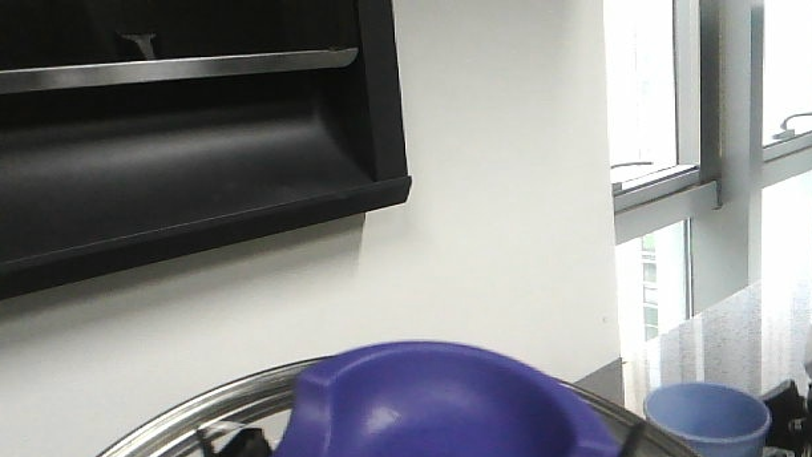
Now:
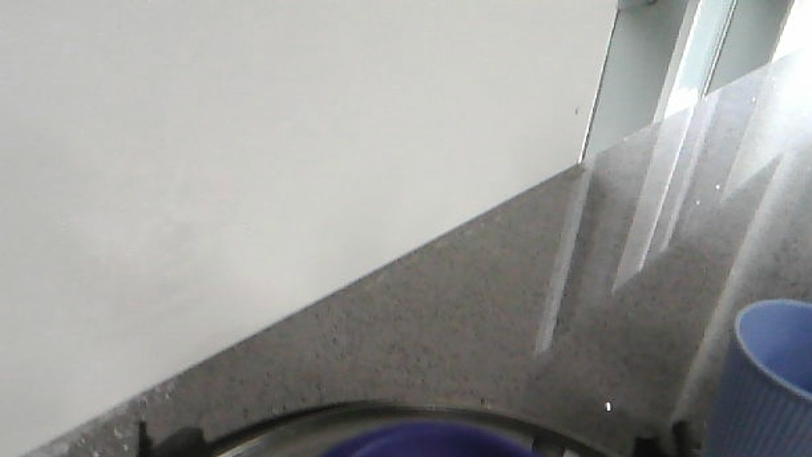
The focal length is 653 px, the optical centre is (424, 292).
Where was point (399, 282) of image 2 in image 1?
out of view
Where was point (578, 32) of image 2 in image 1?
[579, 269]
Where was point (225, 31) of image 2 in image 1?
[321, 327]
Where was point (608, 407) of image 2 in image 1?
out of view
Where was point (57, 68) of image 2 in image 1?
[237, 363]
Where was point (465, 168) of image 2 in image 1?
hidden
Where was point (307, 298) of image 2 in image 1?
out of view
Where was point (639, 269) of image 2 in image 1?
hidden
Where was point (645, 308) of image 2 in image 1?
out of view
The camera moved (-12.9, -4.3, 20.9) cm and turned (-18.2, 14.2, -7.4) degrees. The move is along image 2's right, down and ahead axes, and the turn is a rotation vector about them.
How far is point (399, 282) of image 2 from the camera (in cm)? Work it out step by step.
Same point in image 1: out of view, so can't triangulate
Depth: about 50.4 cm
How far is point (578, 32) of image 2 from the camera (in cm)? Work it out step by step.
Same point in image 1: (579, 269)
Lens distortion: small
With the camera's turn undone = (579, 269) rotated by (18.2, -14.2, 7.4) degrees = (433, 66)
Parallax in x = 433 - 578 = -145 px
Pixels from centre = 433 - 424 = 9 px
Depth = (focal length * move right - pixels from centre * move ahead) / parallax = (653 * (-12.9) - 9 * 20.9) / (-145) = (-8423.7 - 188.1) / (-145) = -8611.8 / (-145) = 59.4 cm
